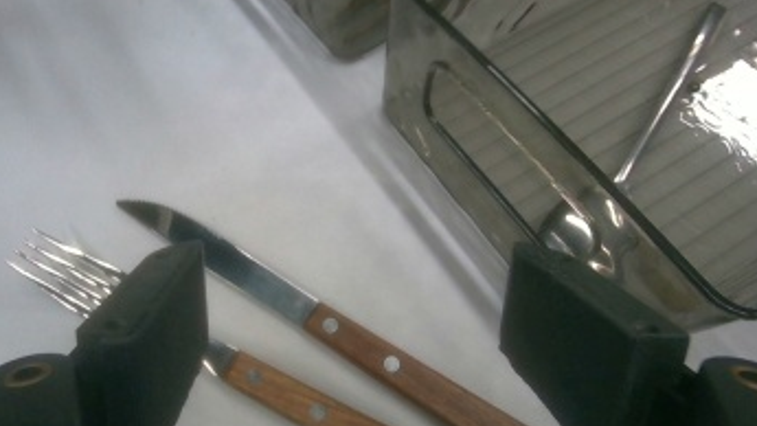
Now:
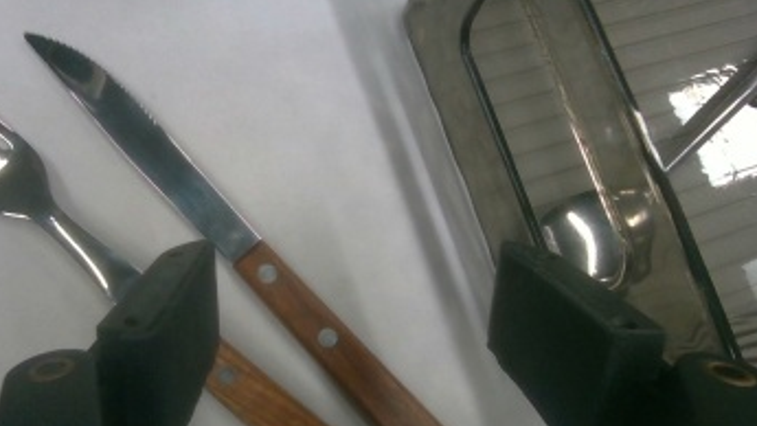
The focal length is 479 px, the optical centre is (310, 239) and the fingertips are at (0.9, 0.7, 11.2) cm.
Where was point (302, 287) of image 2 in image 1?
[360, 329]
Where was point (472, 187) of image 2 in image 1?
[476, 218]
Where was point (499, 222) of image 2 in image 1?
[508, 236]
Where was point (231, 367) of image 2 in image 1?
[320, 405]
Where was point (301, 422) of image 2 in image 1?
out of view
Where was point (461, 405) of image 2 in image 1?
[525, 398]
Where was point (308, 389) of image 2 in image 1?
[388, 414]
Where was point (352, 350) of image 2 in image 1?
[414, 369]
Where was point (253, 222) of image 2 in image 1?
[310, 291]
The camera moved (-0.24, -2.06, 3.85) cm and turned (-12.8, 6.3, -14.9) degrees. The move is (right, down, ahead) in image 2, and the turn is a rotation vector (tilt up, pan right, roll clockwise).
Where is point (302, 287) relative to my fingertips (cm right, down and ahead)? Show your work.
Same point in image 1: (360, 329)
Lens distortion: small
With the camera's turn undone = (360, 329) rotated by (12.8, -6.3, 14.9) degrees = (297, 225)
Disparity in y = 225 - 287 = -62 px
Pixels from centre = 225 - 239 = -14 px
Depth = (focal length * move down - pixels from centre * move ahead) / disparity = (479 * (-2.06) - (-14) * 3.85) / (-62) = (-986.74 - (-53.9)) / (-62) = -932.84 / (-62) = 15.0 cm
Right of the camera = (x - centre x) * depth / focal length = (302 - 310) * 15.0 / 479 = -0.3 cm
Down from the camera = (y - centre y) * depth / focal length = (287 - 239) * 15.0 / 479 = 1.5 cm
Offset = (right, down, depth) - fingertips = (-0.3, 1.5, 15.0) - (0.9, 0.7, 11.2) = (-1.2, 0.8, 3.8) cm
If I closed now, would that point be between the fingertips? no
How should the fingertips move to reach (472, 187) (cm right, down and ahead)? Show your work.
Same point in image 1: (476, 218)
Lens distortion: small
With the camera's turn undone = (476, 218) rotated by (12.8, -6.3, 14.9) degrees = (436, 149)
Disparity in y = 149 - 187 = -38 px
Pixels from centre = 149 - 239 = -90 px
Depth = (focal length * move down - pixels from centre * move ahead) / disparity = (479 * (-2.06) - (-90) * 3.85) / (-38) = (-986.74 - (-346.5)) / (-38) = -640.24 / (-38) = 16.8 cm
Right of the camera = (x - centre x) * depth / focal length = (472 - 310) * 16.8 / 479 = 5.7 cm
Down from the camera = (y - centre y) * depth / focal length = (187 - 239) * 16.8 / 479 = -1.8 cm
Offset = (right, down, depth) - fingertips = (5.7, -1.8, 16.8) - (0.9, 0.7, 11.2) = (4.8, -2.5, 5.6) cm
If I closed now, would that point be between the fingertips? no
